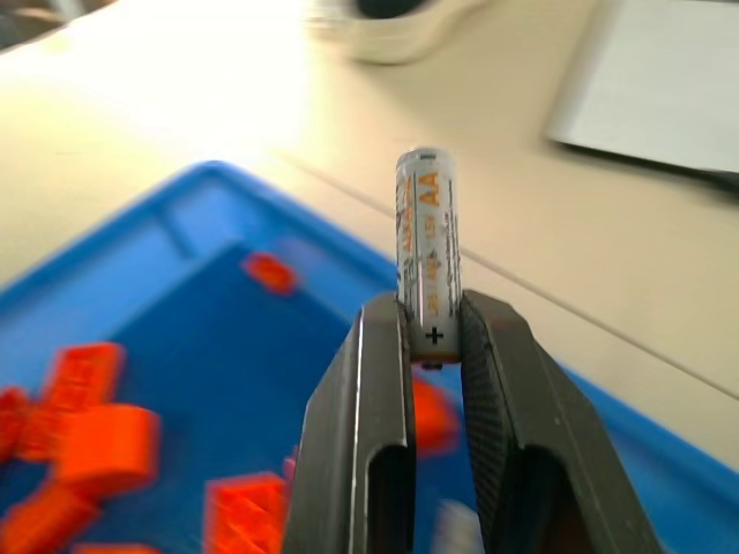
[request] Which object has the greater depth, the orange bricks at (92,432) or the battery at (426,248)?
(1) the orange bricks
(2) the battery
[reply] 1
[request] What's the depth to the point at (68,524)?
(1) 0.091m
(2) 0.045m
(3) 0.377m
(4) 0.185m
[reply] 4
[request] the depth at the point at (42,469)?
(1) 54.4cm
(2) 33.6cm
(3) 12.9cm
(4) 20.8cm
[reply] 4
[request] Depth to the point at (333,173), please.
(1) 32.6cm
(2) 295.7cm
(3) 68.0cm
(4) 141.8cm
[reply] 1
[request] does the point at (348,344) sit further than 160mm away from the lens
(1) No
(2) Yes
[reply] 1
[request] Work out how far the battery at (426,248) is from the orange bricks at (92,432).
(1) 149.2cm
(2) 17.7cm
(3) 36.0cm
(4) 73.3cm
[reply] 2
